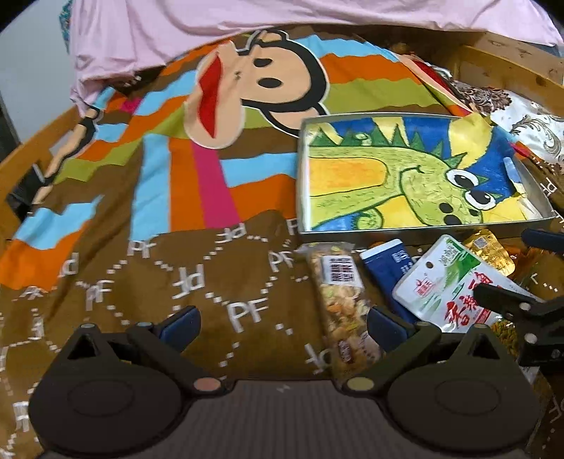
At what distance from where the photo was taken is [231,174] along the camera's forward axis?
1.155 ft

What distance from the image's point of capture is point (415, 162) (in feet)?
1.13

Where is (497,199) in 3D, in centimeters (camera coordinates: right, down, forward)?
(30.0, -6.4, 27.3)

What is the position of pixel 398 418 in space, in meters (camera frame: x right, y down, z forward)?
(0.025, 0.038, 0.045)

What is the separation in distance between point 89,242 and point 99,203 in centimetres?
6.0

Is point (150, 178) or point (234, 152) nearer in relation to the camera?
point (150, 178)

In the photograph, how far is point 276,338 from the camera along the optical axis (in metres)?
0.18

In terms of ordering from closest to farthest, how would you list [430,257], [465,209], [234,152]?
[430,257] < [465,209] < [234,152]

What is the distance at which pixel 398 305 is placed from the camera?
0.669ft

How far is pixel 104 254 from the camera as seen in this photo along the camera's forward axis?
224 mm

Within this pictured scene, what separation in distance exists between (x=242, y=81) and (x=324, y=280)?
16.52 inches

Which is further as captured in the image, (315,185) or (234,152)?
(234,152)

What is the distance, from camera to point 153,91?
451 mm

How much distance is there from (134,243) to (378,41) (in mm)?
747

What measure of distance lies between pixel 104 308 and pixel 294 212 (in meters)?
0.23

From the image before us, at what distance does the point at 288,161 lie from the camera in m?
0.38

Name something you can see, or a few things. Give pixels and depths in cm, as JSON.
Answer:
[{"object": "blue packet", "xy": [386, 261], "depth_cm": 23.1}, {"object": "granola bar", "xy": [344, 307], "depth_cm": 18.7}, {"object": "tray", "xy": [405, 233], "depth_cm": 24.4}]

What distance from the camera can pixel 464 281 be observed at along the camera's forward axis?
19.0 cm
